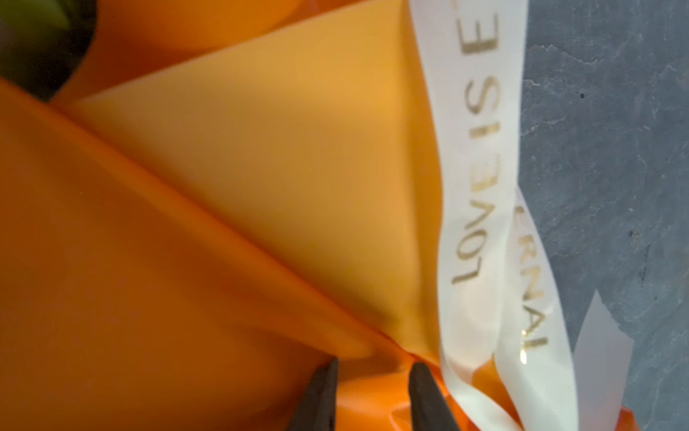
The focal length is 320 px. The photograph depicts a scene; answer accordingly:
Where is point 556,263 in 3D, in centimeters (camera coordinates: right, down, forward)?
(14.6, 3.0, 21.8)

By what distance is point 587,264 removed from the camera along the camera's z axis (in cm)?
23.3

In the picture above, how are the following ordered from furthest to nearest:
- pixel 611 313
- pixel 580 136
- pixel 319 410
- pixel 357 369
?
pixel 611 313 > pixel 580 136 > pixel 357 369 > pixel 319 410

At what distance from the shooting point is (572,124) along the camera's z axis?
0.208m

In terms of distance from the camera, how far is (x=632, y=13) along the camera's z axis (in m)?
0.223

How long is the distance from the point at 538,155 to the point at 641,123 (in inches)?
5.04

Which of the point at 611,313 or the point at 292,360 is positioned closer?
the point at 292,360

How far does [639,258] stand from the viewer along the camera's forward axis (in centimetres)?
26.4

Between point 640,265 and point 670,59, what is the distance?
16.5cm

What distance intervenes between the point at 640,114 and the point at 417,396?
29.5cm

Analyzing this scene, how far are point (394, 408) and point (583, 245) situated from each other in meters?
0.206

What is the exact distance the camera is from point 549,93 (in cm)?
19.6

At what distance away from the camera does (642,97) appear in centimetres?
24.0

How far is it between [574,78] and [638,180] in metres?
0.115

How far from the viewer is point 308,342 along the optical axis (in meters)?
0.094

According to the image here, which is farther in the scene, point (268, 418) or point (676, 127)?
point (676, 127)

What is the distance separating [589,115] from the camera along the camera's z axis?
21.5cm

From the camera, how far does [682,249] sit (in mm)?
296

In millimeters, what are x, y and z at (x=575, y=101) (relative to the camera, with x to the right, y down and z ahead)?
(155, -72, 207)

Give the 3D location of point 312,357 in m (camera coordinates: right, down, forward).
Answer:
(-0.009, 0.037, 0.094)

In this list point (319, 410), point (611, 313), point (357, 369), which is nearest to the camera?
point (319, 410)

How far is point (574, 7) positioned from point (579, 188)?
0.366ft

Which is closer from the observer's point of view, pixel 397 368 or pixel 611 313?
pixel 397 368
